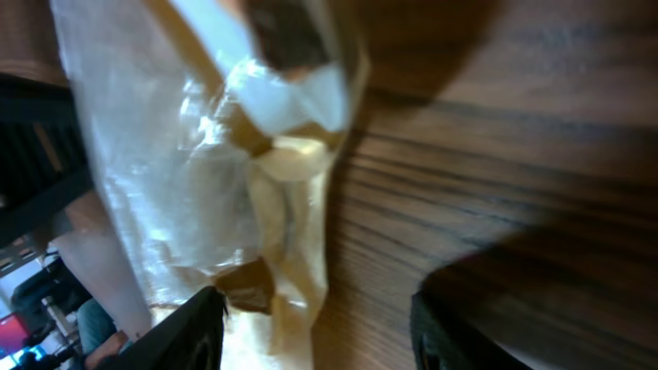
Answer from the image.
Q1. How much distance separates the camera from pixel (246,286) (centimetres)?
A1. 9.8 centimetres, roughly.

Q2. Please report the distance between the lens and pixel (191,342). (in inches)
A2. Approximately 2.7 inches.

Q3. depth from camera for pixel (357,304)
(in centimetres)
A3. That's 11.7 centimetres.

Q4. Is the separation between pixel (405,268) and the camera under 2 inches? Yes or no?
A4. No.

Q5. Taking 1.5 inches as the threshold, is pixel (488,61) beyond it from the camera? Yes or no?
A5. Yes.

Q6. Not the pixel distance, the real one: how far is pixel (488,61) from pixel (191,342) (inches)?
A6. They're about 3.2 inches apart.

